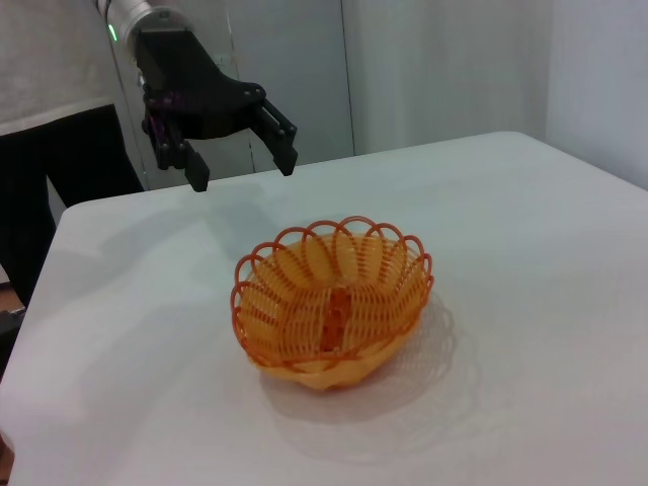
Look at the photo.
> Is the camera closer to the point at (371,91) than to the point at (421,284)?
No.
> Which has more distance from the camera: the point at (116,379) or the point at (210,30)?
The point at (210,30).
> How far into the scene is the point at (411,289), counting from the camera?
17.8 inches.
> Now find how far the point at (411,289) is from the point at (116,379).
8.6 inches.
